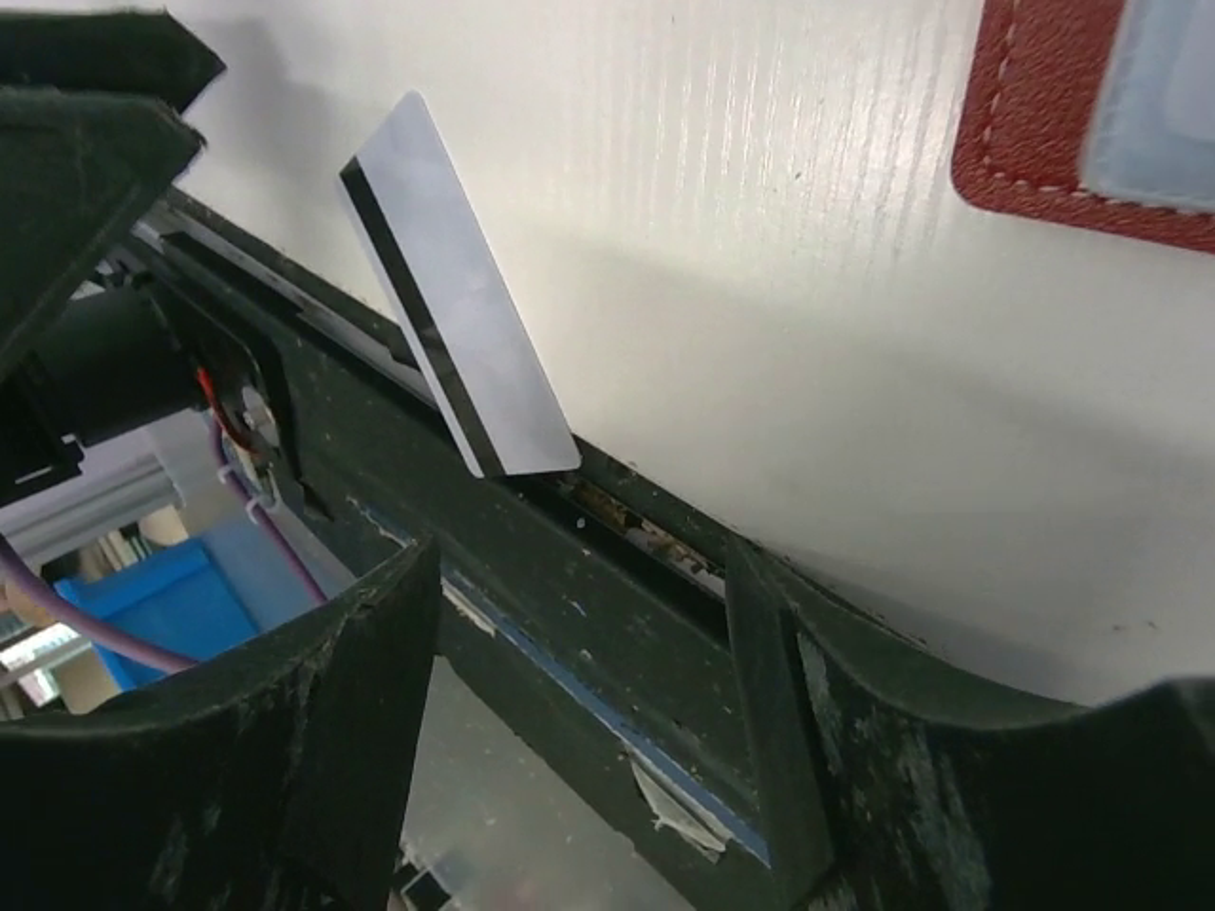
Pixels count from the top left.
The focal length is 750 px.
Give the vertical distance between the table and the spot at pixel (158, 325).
1.8 cm.

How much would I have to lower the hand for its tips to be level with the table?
1.8 cm.

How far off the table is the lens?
8.9 cm.

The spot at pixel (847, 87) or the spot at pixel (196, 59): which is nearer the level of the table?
The spot at pixel (847, 87).

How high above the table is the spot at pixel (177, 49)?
2.5 cm.

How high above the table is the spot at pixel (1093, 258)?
0.0 cm.

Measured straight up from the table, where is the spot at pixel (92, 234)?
6.0 cm.

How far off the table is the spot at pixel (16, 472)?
9.1 cm.

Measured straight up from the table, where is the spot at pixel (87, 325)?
4.2 cm.

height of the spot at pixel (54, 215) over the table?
6.4 cm.

